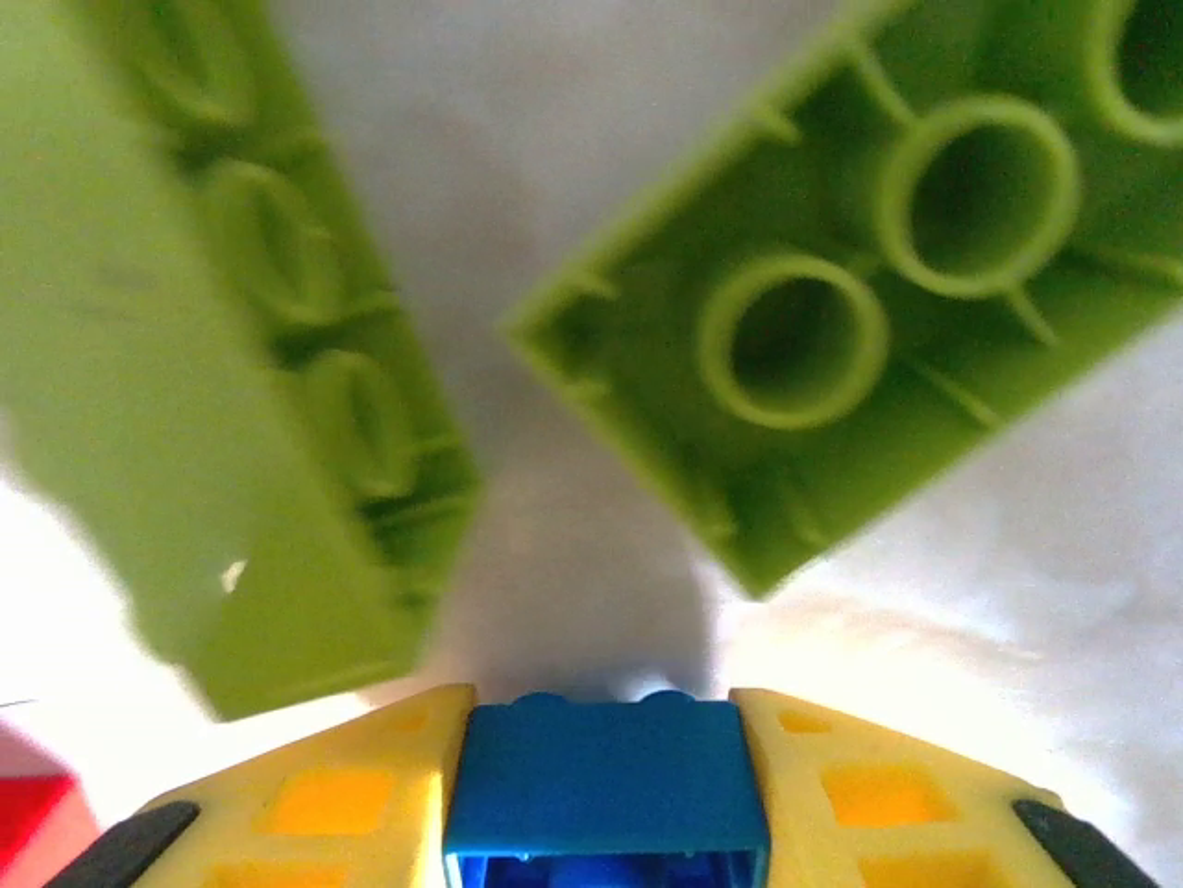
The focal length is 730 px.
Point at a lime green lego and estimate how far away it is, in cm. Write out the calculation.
Pixel: (930, 222)
Edges: (776, 73), (1014, 416)
Size in pixels = sqrt((1014 - 776)^2 + (416 - 73)^2) = 417 px
Real size ≈ 3.1 cm
Depth = focal length * real size / size in pixels = 730 * 3.1 / 417 = 5.4 cm
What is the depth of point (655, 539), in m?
0.086
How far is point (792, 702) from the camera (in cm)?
8.4
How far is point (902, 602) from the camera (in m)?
0.089
